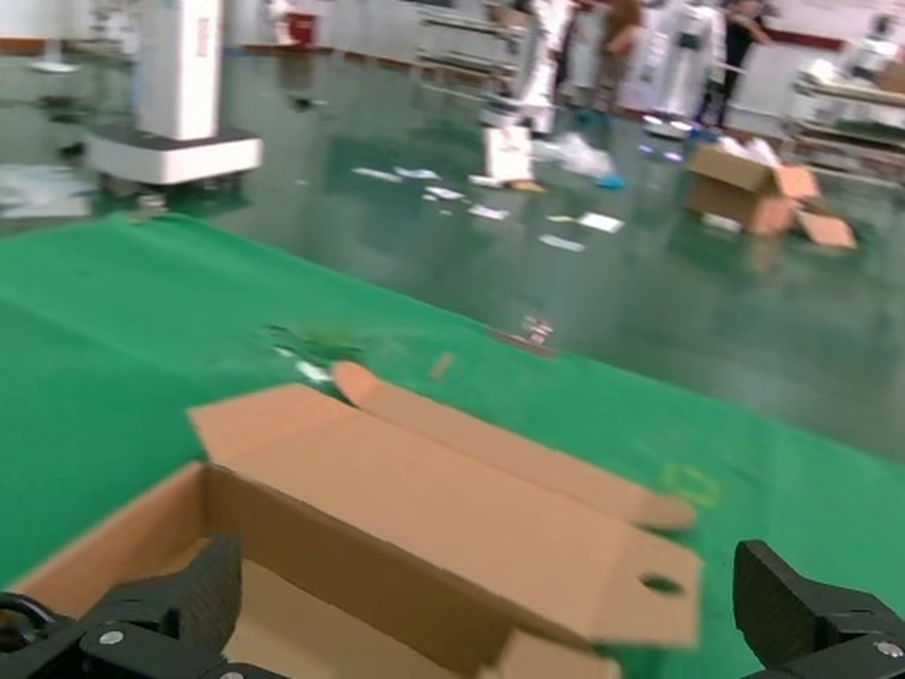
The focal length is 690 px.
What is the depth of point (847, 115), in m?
4.98
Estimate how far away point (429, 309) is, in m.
0.76
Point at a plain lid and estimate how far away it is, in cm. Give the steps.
Pixel: (577, 568)
Edge pixels: (206, 407), (696, 621)
Size in the image = sqrt((696 - 206)^2 + (621 - 407)^2) = 535 px
Actual size ≈ 32.0 cm
Depth = focal length * actual size / size in the image = 690 * 32.0 / 535 = 41.3 cm
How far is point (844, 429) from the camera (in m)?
2.14
